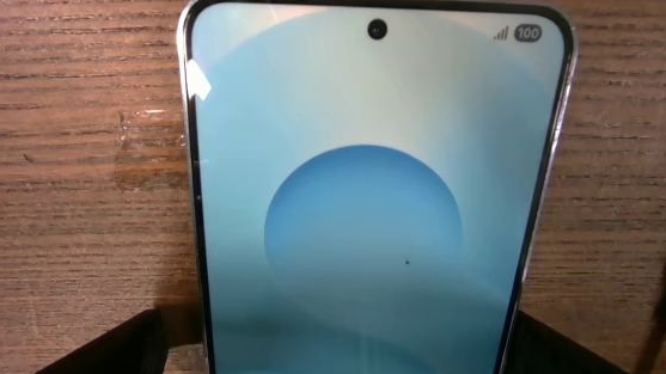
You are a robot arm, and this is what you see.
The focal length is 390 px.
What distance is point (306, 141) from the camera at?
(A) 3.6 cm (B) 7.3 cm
(B) 7.3 cm
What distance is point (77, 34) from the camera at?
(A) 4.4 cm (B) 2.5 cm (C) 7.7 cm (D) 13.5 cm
(C) 7.7 cm
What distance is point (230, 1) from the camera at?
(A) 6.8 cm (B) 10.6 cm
(A) 6.8 cm
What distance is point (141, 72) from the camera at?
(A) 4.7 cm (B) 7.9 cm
(B) 7.9 cm
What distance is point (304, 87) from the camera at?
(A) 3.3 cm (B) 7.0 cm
(B) 7.0 cm
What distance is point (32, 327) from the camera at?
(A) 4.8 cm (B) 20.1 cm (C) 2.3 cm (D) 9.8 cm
(D) 9.8 cm
